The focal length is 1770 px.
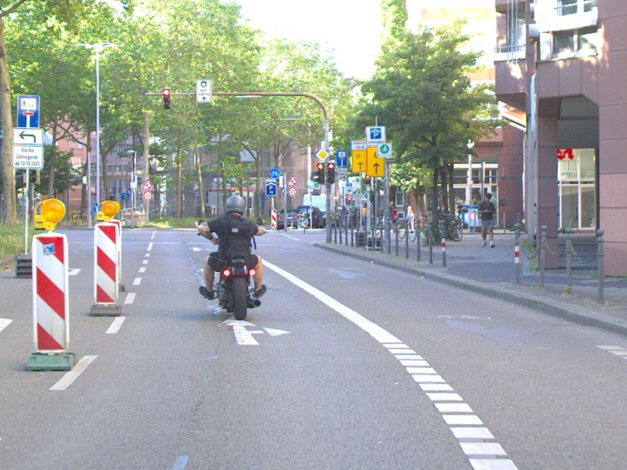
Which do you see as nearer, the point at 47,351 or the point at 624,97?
the point at 47,351

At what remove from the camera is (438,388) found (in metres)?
14.8

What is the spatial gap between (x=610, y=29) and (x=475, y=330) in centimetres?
1206

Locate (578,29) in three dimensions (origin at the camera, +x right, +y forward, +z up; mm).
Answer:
(4934, 32795, 3802)

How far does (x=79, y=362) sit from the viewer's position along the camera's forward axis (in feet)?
51.4

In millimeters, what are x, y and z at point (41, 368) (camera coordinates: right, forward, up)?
(-2422, 15751, -1179)

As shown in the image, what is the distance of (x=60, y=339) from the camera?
19.6m

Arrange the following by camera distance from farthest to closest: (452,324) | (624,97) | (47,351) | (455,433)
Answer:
(624,97) → (452,324) → (47,351) → (455,433)

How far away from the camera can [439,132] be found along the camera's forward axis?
5765 centimetres

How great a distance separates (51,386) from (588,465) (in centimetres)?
578

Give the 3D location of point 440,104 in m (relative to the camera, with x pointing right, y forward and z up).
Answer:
(4.13, 57.44, 4.20)

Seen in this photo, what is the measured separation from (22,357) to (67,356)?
4.76 feet

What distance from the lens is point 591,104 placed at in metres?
35.1

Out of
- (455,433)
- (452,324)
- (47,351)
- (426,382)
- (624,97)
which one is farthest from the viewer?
(624,97)

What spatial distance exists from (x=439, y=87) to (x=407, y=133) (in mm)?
2537

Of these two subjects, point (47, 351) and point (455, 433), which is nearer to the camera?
point (455, 433)

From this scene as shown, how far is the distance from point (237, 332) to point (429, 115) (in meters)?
38.2

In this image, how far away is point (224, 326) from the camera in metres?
21.9

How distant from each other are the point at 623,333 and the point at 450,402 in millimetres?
8465

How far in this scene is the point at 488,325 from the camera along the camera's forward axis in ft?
75.4

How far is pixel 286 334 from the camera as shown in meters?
20.7

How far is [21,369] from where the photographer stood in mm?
16036

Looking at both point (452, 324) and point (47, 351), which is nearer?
point (47, 351)
